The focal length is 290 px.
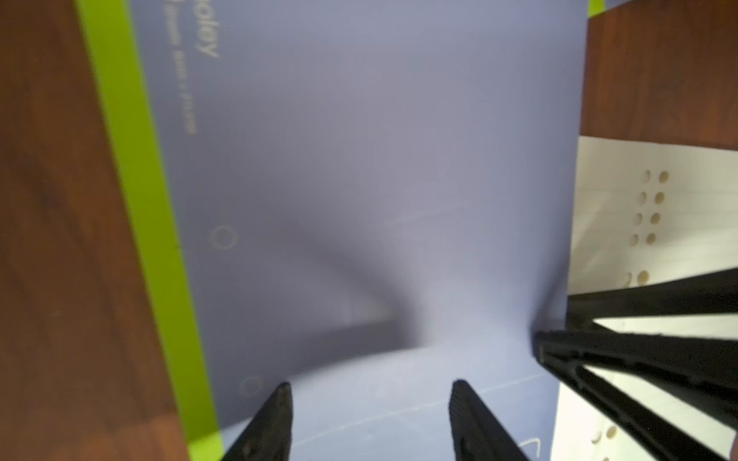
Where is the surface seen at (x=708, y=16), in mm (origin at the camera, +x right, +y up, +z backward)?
(158, 93, -129)

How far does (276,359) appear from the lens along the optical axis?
103 mm

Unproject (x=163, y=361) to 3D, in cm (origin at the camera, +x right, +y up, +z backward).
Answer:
(-6.5, -3.9, -9.4)

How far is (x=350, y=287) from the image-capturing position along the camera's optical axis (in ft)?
0.341

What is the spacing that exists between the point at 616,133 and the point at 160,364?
0.647 ft

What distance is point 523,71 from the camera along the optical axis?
0.103 meters

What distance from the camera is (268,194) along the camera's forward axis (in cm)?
9.1

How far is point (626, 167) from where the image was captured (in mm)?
130

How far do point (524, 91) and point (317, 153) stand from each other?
0.261 feet

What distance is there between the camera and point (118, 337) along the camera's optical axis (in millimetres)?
89

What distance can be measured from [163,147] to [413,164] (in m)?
0.075

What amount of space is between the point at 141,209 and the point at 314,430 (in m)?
0.093

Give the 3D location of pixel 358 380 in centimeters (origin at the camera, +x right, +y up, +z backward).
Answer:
(-0.4, -5.4, -11.3)

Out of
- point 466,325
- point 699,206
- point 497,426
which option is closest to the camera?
point 497,426

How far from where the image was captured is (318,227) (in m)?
0.097

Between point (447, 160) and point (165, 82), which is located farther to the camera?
point (447, 160)

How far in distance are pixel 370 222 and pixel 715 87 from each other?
18.8cm

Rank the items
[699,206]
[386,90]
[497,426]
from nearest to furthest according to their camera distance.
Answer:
[497,426], [386,90], [699,206]

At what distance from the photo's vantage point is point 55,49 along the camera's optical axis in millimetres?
73

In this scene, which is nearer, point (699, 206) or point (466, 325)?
point (466, 325)

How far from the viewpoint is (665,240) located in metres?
0.147

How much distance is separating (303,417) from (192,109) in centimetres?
10.4

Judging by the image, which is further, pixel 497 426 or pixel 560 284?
pixel 560 284
